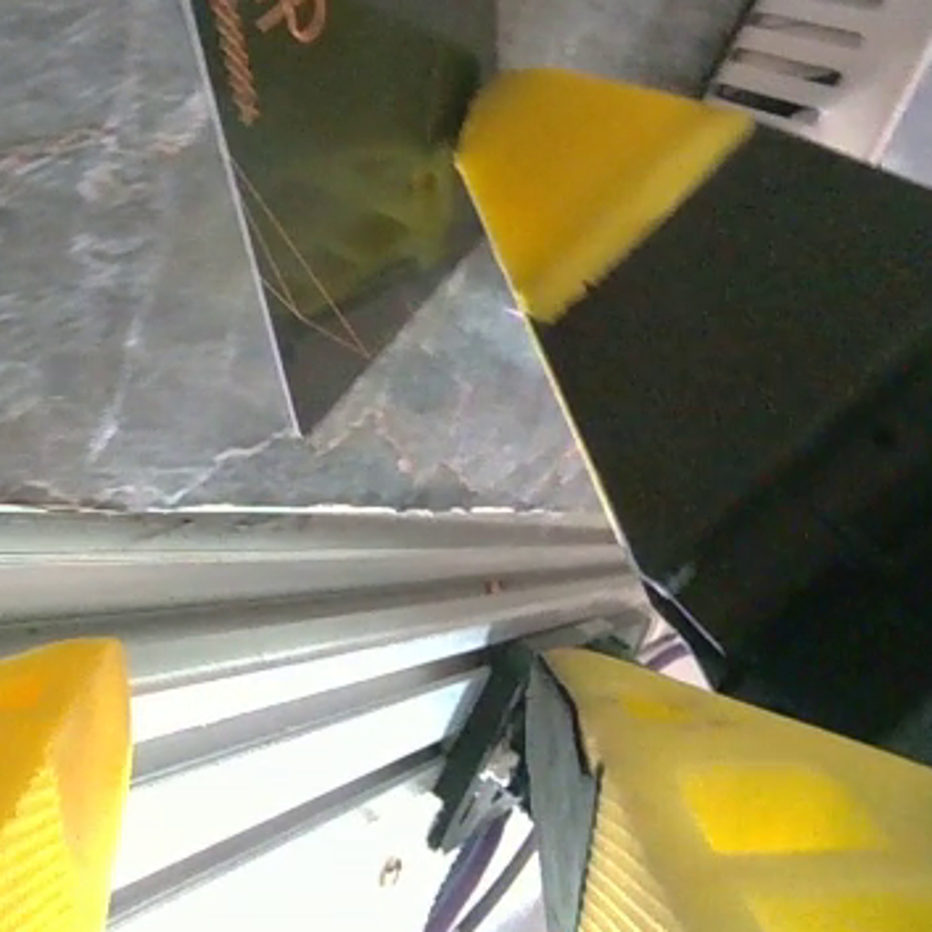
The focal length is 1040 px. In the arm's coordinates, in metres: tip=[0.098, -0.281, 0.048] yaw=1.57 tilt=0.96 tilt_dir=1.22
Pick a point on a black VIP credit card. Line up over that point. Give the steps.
Black VIP credit card: pixel (341, 6)
Going straight down, the gripper lands at: (44, 507)
Gap right in the image ≈ 0.054 m
Gap up in the image ≈ 0.036 m
Image right, in the arm's axes = (cos(yaw), sin(yaw)) = (cos(1.57), sin(1.57)) = (0.001, 1.000)
Image up, in the arm's axes = (-sin(yaw), cos(yaw)) = (-1.000, 0.001)
Move = gap right × image right + gap up × image up = 0.054 × (0.001, 1.000) + 0.036 × (-1.000, 0.001) = (-0.036, 0.054) m
New position = tip + move = (0.098, -0.281) + (-0.036, 0.054) = (0.062, -0.227) m
Length of the move = √((-0.036)² + 0.054²) = 0.065 m
Already lined up (within 0.02 m)? 0.065 ≥ 0.02, so no
